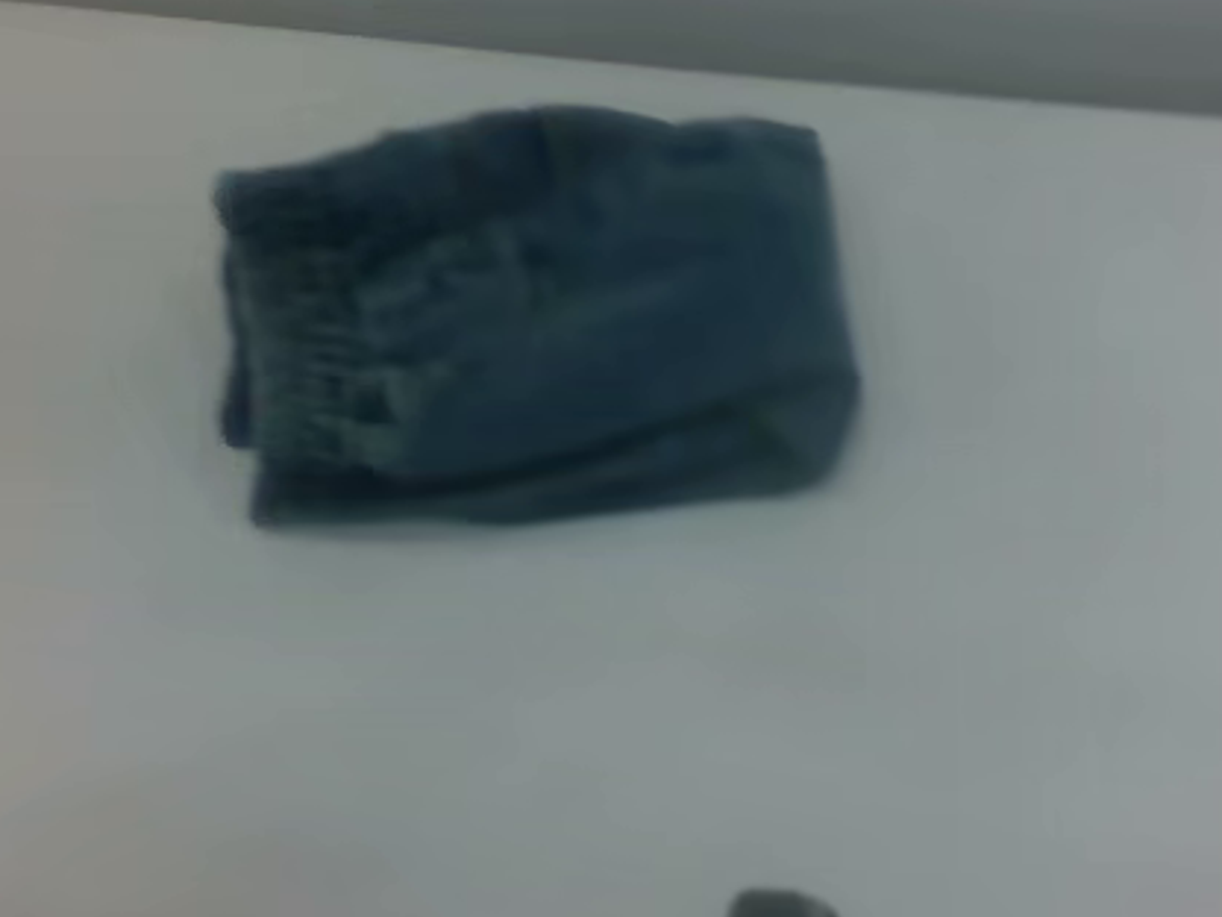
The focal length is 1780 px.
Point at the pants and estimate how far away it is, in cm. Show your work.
Position in the image: (541, 310)
Edge pixels: (230, 349), (840, 280)
Span in the image = sqrt((840 - 230)^2 + (349 - 280)^2) = 614 px
Actual span ≈ 25.9 cm
Depth = focal length * actual span / span in the image = 1780 * 25.9 / 614 = 75.1 cm
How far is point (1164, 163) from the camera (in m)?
0.78
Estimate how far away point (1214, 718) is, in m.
0.62
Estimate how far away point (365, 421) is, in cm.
71.3
